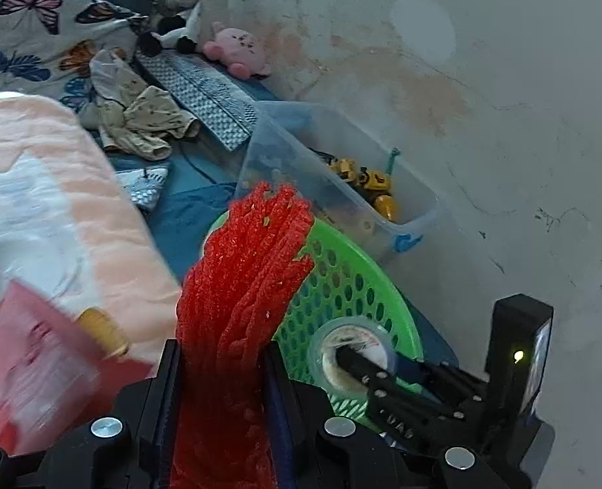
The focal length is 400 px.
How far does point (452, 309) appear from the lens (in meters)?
0.997

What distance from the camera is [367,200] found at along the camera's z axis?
93.5 centimetres

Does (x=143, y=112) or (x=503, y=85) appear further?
(x=143, y=112)

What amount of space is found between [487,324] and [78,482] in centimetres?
104.3

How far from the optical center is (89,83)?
35.72 inches

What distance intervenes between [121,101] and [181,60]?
267mm

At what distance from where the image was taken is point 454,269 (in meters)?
0.974

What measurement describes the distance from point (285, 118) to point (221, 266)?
90.3 cm

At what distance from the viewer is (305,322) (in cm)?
54.2

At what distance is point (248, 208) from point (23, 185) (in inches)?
12.37

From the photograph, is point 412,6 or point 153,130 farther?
point 153,130

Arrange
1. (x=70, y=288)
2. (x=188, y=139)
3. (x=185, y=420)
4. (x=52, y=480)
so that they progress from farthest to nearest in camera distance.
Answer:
(x=188, y=139) > (x=70, y=288) > (x=185, y=420) > (x=52, y=480)

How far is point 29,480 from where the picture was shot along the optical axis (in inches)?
2.13

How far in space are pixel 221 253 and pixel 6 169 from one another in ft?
1.109

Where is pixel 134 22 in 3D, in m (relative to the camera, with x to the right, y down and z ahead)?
(-0.485, -0.704, 1.038)

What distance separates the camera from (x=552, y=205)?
2.597ft

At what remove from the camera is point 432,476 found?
69 mm

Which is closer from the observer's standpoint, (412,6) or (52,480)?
(52,480)

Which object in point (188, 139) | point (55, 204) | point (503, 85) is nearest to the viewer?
point (55, 204)

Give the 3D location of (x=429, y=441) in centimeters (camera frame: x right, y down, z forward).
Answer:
(7.8, 10.9, 20.1)

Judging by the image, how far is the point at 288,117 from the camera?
97.5 centimetres

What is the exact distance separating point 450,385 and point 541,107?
0.759m

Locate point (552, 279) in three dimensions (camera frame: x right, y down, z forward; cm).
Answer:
(60.7, 7.8, 82.2)
